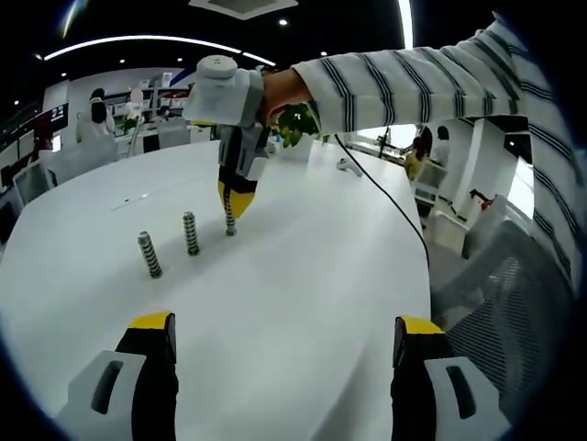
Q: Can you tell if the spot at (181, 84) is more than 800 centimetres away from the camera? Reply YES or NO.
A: NO
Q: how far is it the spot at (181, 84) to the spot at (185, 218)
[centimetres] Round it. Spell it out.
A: six hundred fifty-six centimetres
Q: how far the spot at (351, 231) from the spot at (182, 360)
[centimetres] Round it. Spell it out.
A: thirty-two centimetres
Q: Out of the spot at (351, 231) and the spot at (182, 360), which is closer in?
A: the spot at (182, 360)
